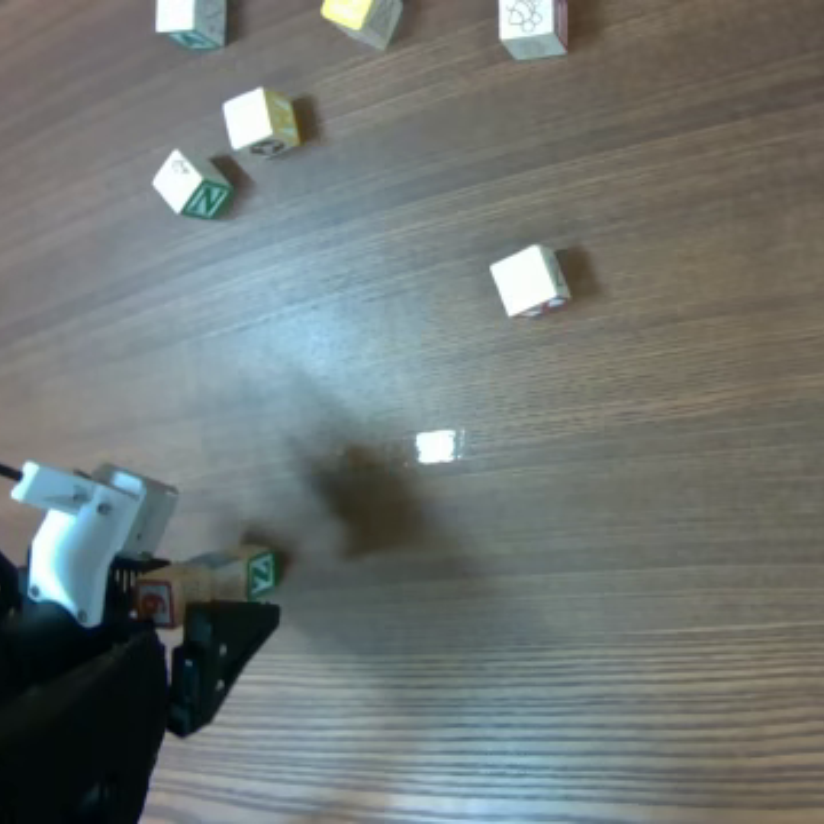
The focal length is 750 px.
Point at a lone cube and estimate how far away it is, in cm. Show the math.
Location: (529, 280)
Edge pixels: (519, 252), (541, 312)
Span in pixels = √((541 − 519)² + (312 − 252)²) = 64 px
Actual span ≈ 3.5 cm
Depth = focal length × actual span / span in pixels = 750 × 3.5 / 64 = 41.0 cm
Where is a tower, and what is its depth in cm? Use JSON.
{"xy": [202, 571], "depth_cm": 44.3}
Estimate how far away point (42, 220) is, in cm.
55.2
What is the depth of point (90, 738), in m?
0.079
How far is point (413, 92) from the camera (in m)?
0.450
